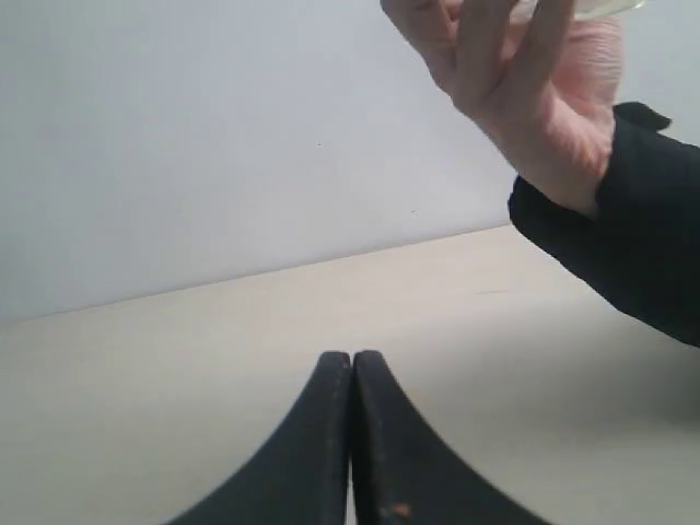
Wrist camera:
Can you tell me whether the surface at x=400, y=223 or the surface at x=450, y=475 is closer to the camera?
surface at x=450, y=475

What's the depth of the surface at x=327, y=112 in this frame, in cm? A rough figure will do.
67

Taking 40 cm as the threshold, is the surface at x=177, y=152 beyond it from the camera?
Yep.

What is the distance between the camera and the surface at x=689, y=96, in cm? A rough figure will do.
60

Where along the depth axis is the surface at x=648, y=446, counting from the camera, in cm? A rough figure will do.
37

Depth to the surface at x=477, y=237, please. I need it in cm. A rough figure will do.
69

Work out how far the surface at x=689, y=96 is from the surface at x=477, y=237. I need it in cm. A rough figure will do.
28

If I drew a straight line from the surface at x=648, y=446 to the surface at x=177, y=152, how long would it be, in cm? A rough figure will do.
62

